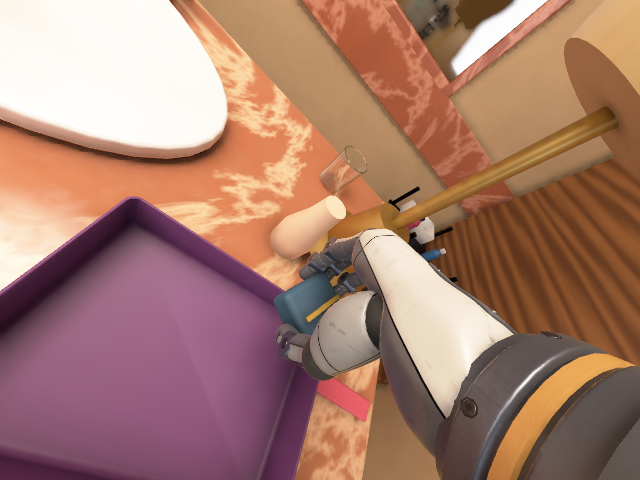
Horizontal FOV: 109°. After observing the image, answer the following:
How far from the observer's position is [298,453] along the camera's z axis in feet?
0.765

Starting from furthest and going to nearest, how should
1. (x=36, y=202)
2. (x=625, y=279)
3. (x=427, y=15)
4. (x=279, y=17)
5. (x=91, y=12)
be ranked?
(x=279, y=17) > (x=427, y=15) > (x=625, y=279) > (x=91, y=12) > (x=36, y=202)

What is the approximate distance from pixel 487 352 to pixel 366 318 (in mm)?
42

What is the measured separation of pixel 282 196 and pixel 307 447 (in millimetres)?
381

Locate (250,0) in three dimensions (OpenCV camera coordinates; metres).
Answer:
(-0.306, -1.054, 1.009)

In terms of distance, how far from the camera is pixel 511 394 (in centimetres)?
4.9

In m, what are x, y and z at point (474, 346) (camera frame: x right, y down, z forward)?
(0.043, 0.030, 0.064)

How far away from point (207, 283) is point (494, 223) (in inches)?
53.60

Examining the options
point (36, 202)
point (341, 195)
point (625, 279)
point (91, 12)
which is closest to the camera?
point (36, 202)

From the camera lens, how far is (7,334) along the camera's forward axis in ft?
0.605

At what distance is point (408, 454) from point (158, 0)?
1.403m

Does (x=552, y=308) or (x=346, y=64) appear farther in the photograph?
(x=346, y=64)

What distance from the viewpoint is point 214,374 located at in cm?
26.1

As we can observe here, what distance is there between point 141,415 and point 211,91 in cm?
44.0

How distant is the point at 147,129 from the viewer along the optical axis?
287 mm

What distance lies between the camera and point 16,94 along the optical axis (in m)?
0.221

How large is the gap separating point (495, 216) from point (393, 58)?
2.986ft

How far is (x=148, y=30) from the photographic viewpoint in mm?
345

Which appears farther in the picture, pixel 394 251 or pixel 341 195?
pixel 341 195

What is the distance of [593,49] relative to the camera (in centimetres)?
18.5

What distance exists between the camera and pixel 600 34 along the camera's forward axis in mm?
179

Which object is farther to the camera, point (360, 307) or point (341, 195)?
point (341, 195)

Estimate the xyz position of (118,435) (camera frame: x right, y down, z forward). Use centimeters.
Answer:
(-17.6, 17.1, 20.1)
